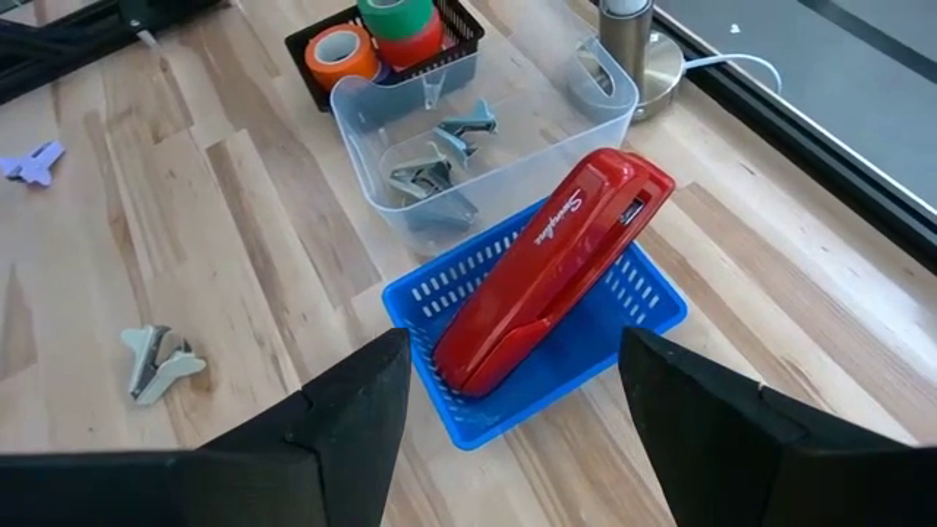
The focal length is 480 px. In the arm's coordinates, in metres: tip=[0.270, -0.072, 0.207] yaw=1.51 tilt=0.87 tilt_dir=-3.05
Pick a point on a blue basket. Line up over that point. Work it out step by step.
Blue basket: pixel (633, 299)
Spot straight below the gripper: (555, 458)
Error right in the image ≈ 0.056 m
Error up in the image ≈ 0.093 m
Image right, in the arm's axes = (cos(yaw), sin(yaw)) = (cos(1.51), sin(1.51)) = (0.061, 0.998)
Image up, in the arm's axes = (-sin(yaw), cos(yaw)) = (-0.998, 0.061)
Move = error right * image right + error up * image up = 0.056 * (0.061, 0.998) + 0.093 * (-0.998, 0.061) = (-0.089, 0.062) m
New position = tip + move = (0.270, -0.072) + (-0.089, 0.062) = (0.181, -0.010) m
Distance to move = sqrt((-0.089)^2 + 0.062^2) = 0.108 m
Lined up before the move (within 0.02 m)? 0.108 >= 0.02, so no
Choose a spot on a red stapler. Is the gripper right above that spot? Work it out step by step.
Red stapler: pixel (603, 204)
Spot straight below the gripper: (555, 458)
Error right in the image ≈ 0.034 m
Error up in the image ≈ 0.101 m
Image right, in the arm's axes = (cos(yaw), sin(yaw)) = (cos(1.51), sin(1.51)) = (0.061, 0.998)
Image up, in the arm's axes = (-sin(yaw), cos(yaw)) = (-0.998, 0.061)
Move = error right * image right + error up * image up = 0.034 * (0.061, 0.998) + 0.101 * (-0.998, 0.061) = (-0.099, 0.040) m
New position = tip + move = (0.270, -0.072) + (-0.099, 0.040) = (0.171, -0.032) m
Distance to move = sqrt((-0.099)^2 + 0.040^2) = 0.107 m
Lined up (within 0.02 m)? 0.107 >= 0.02, so no
